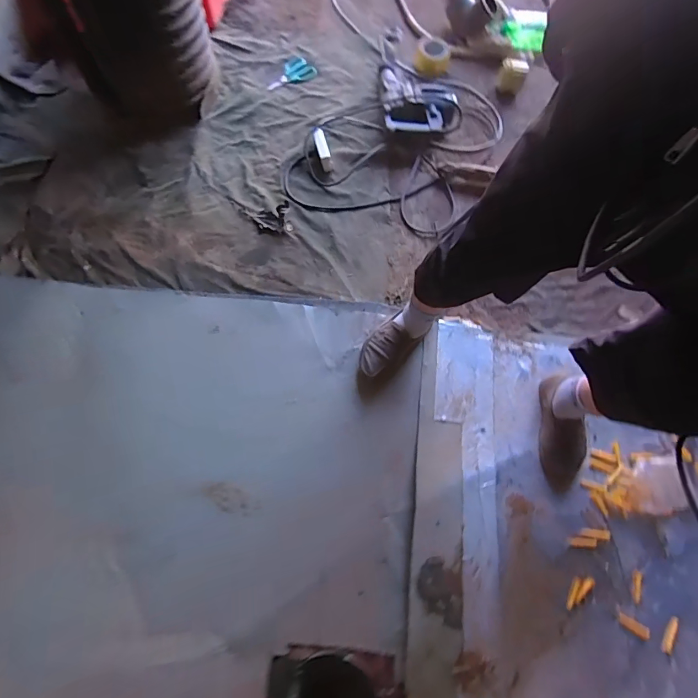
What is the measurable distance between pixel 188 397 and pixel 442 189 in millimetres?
926

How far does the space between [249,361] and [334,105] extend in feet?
2.942

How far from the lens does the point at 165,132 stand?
4.221 ft

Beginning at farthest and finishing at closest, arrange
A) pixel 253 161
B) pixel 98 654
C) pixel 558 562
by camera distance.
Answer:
pixel 253 161 → pixel 558 562 → pixel 98 654

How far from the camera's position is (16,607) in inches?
30.64

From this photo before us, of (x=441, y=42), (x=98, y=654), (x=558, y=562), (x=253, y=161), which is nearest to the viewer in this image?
(x=98, y=654)

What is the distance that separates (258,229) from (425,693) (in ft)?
3.728

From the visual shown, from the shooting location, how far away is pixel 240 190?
1.201 m

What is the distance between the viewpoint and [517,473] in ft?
3.113

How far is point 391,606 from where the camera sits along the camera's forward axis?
0.839 meters

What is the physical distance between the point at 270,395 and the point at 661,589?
3.169 ft

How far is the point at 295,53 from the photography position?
1.372 metres

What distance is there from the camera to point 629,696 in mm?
816

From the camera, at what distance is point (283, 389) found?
972mm

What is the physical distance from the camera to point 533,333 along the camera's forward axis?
3.521ft

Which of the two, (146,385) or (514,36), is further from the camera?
(514,36)

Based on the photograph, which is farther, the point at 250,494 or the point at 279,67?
the point at 279,67

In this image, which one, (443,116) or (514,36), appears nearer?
(443,116)

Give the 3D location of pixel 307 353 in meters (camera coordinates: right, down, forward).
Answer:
(-0.104, 0.010, 1.011)

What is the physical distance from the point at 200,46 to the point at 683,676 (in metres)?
1.933

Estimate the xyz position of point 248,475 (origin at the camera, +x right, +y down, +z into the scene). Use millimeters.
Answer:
(-224, 283, 907)

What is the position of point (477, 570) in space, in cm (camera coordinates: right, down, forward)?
(27.7, 47.8, 87.4)

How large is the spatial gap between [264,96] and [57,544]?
53.70 inches
